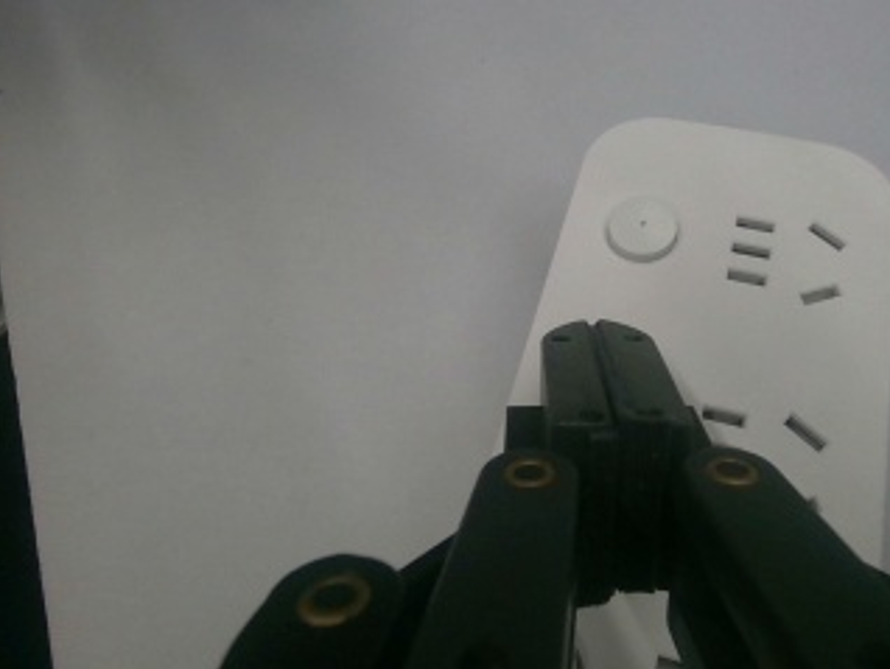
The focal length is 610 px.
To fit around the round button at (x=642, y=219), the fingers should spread 0.014 m.
